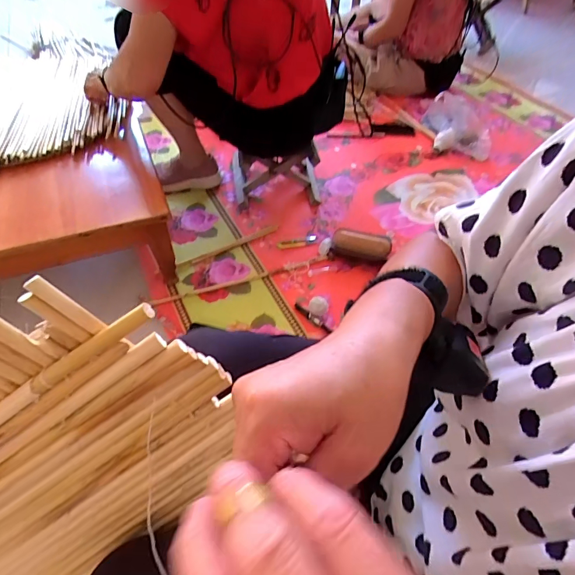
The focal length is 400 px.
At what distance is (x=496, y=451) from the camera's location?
259 millimetres

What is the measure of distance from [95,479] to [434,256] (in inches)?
12.43

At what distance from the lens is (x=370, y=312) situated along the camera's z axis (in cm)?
23.9

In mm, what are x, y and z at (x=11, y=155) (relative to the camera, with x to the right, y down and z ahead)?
(-635, -304, 921)

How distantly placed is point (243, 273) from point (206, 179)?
399 millimetres

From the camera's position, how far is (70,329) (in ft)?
0.73

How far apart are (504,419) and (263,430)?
0.551ft

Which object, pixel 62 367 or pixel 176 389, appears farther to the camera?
pixel 176 389

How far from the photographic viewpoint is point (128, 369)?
237 millimetres

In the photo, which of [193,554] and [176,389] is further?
[176,389]

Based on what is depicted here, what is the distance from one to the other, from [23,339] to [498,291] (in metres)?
0.32

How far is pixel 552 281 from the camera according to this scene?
10.02 inches

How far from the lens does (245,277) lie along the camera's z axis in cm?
103.4

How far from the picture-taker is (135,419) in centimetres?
26.0

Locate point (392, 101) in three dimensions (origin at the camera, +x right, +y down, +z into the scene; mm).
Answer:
(409, -722, 1556)

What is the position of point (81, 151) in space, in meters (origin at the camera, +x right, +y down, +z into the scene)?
(-0.504, -0.333, 0.982)

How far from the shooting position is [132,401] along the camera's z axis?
251 millimetres

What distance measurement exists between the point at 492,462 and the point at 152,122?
144.4cm

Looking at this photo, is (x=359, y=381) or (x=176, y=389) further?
(x=176, y=389)

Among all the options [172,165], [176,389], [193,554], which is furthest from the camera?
[172,165]

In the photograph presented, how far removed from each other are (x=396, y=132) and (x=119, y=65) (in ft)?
3.25

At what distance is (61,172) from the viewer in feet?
3.11

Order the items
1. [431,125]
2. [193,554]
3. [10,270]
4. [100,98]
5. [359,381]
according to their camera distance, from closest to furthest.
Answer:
[193,554], [359,381], [10,270], [100,98], [431,125]
